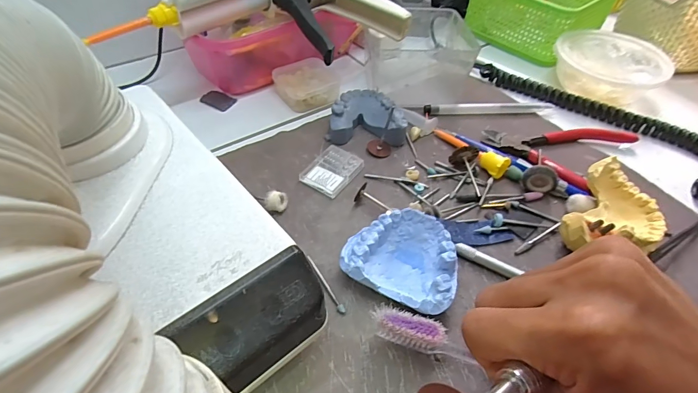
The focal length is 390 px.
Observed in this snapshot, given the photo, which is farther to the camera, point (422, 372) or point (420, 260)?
point (420, 260)

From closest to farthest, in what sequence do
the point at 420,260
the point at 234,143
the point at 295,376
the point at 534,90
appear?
1. the point at 295,376
2. the point at 420,260
3. the point at 234,143
4. the point at 534,90

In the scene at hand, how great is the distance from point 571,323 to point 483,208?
6.81 inches

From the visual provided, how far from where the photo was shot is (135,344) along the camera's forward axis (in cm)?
7.6

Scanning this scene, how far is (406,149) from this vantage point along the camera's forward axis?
33.7cm

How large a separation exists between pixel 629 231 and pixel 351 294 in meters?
0.18

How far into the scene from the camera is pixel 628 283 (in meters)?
0.13

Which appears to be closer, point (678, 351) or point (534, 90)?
point (678, 351)

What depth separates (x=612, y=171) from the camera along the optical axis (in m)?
0.28

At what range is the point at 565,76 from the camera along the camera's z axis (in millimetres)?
393

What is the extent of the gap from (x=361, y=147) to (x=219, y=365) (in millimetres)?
216

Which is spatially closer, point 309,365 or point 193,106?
point 309,365

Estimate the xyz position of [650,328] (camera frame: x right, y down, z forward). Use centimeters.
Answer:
(10.0, 4.4, 13.1)

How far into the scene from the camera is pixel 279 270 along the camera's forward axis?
178 mm

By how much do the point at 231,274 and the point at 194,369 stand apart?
0.257 ft

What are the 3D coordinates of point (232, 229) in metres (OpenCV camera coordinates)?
(-0.057, 0.016, 0.190)

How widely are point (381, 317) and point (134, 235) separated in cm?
13.2

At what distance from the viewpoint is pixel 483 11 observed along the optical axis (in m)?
0.46

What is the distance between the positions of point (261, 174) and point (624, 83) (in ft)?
1.10

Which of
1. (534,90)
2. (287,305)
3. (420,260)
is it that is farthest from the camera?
(534,90)

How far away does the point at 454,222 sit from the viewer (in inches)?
10.94

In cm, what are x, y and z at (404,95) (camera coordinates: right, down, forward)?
(5.5, -10.2, 38.8)

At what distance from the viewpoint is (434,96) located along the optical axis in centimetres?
37.7
